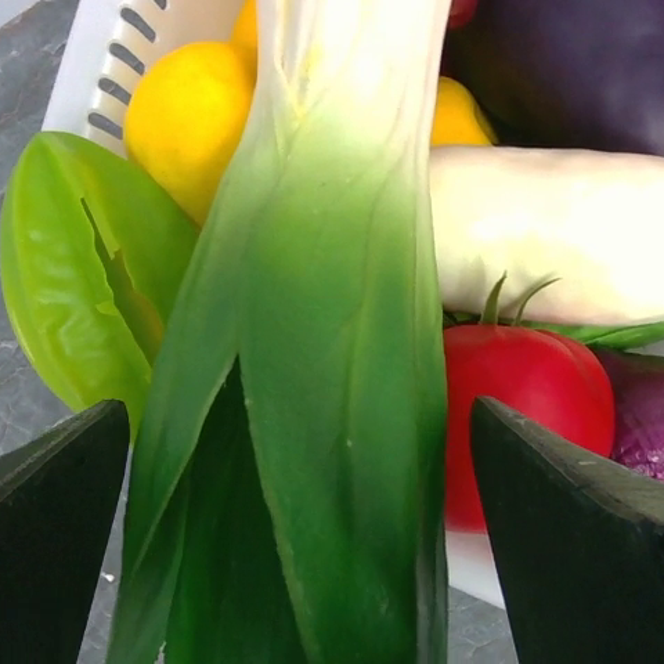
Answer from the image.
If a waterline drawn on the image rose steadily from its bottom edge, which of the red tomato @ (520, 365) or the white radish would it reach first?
The red tomato
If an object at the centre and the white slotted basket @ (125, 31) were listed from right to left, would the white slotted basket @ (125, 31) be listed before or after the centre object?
After
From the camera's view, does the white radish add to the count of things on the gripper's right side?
Yes
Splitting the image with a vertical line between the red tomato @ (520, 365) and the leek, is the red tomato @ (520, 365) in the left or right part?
Right
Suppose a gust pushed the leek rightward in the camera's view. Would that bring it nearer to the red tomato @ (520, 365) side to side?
Yes
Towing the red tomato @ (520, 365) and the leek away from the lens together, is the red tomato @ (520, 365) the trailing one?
No
